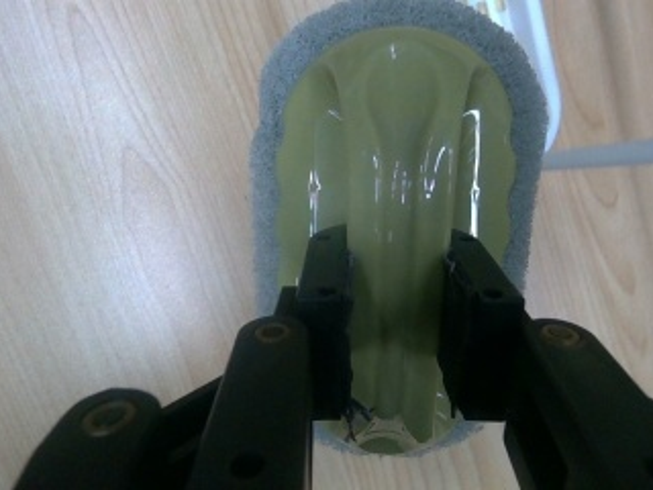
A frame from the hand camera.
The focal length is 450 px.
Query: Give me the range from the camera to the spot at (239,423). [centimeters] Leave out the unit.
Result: 5.4
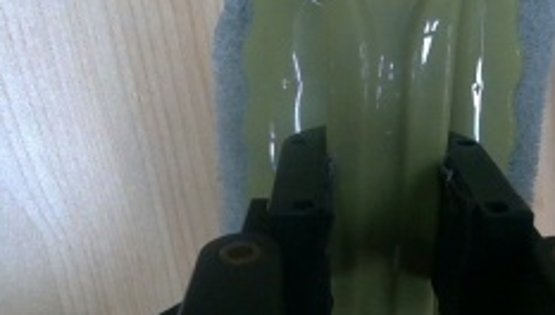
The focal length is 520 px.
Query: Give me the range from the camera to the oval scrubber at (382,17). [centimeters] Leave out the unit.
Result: 8.8
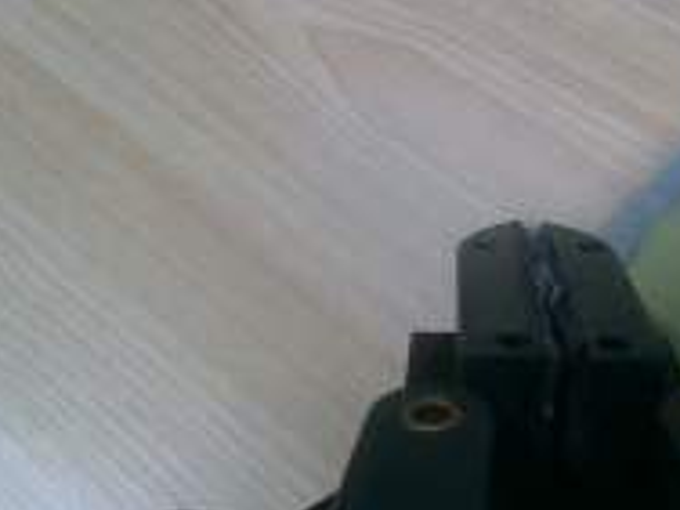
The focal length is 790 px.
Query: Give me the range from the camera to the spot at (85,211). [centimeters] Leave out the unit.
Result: 17.3
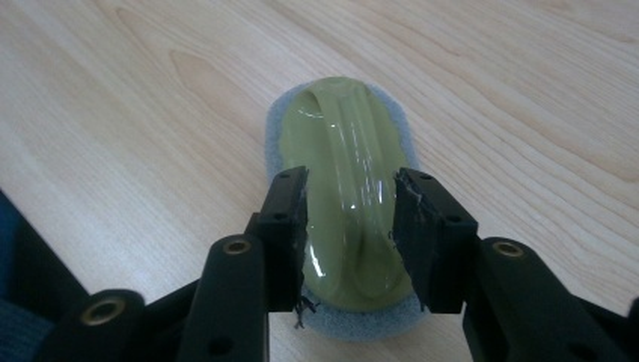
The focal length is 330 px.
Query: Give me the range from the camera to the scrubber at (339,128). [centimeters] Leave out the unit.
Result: 15.2
